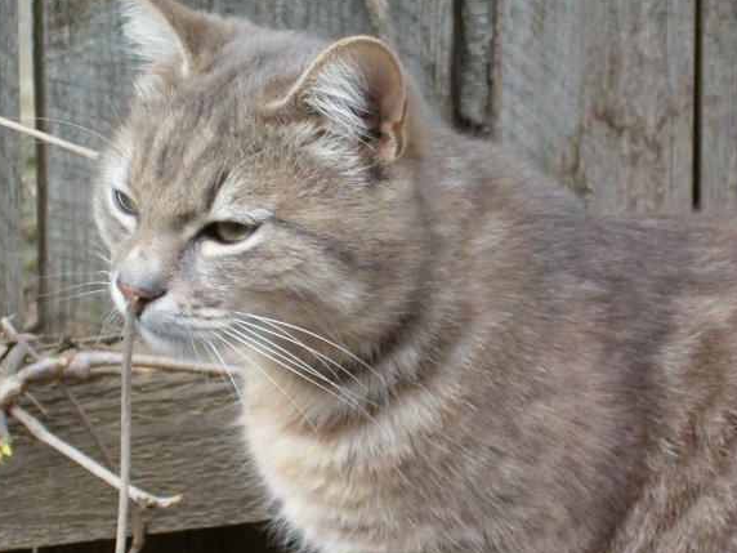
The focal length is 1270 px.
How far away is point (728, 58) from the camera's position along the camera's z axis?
341 cm

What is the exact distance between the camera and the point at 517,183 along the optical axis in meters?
2.89

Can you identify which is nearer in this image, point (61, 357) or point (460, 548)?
point (460, 548)

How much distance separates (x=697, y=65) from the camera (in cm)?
340

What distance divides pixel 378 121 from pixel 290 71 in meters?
0.27

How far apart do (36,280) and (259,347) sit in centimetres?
93

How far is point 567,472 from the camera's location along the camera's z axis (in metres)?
2.65

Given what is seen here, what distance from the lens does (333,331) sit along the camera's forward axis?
8.74 feet

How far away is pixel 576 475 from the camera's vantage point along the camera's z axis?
2649 millimetres

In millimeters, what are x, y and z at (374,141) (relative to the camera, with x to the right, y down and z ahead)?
(12, -279, 2626)

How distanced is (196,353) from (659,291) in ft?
3.37

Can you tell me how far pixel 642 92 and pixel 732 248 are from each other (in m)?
0.63

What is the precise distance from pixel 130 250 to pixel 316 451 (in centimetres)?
61

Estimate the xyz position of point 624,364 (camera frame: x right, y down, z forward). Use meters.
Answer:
(0.55, 0.19, 2.73)

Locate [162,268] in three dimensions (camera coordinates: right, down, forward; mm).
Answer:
(-415, -16, 2573)

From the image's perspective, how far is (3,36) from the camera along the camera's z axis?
316cm

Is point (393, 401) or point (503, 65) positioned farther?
point (503, 65)

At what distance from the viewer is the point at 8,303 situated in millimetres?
3306

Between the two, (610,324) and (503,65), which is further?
(503,65)

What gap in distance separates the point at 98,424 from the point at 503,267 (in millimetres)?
1153

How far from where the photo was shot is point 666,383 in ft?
9.05
